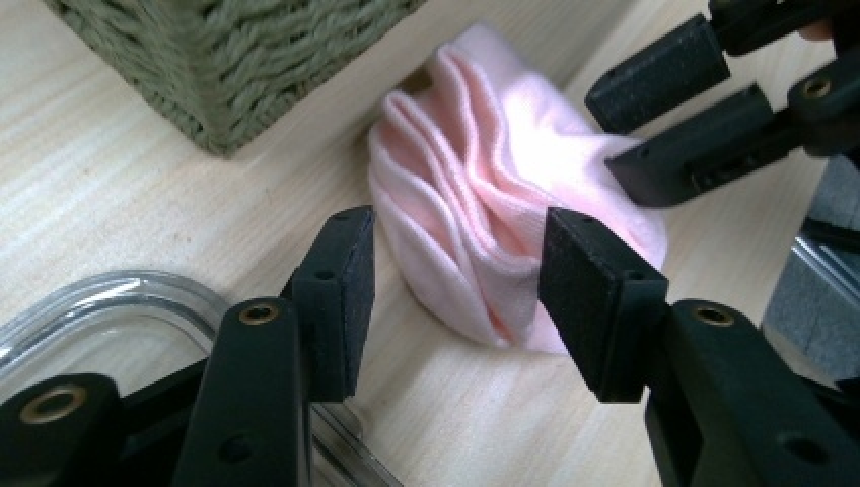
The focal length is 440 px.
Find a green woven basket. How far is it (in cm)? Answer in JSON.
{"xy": [222, 59], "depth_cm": 9.5}
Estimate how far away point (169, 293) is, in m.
0.116
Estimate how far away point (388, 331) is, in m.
0.129
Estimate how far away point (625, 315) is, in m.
0.074
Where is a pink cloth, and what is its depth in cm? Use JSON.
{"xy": [487, 153], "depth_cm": 10.7}
